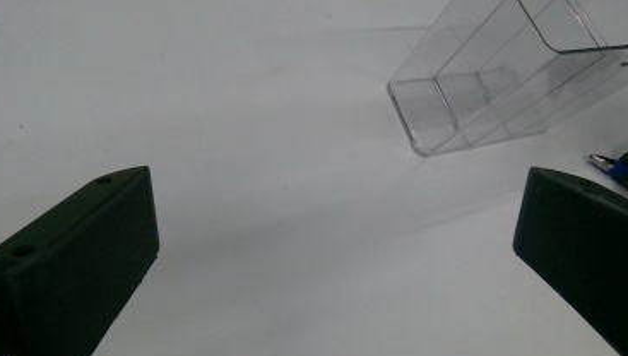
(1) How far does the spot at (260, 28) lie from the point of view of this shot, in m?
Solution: 0.247 meters.
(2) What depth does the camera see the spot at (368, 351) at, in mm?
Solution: 188 millimeters.
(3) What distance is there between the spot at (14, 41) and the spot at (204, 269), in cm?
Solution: 15.8 centimeters.
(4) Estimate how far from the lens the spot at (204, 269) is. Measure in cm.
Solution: 18.0 centimeters.
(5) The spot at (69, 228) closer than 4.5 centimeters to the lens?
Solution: Nope.
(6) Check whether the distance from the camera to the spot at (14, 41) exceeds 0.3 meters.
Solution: Nope.
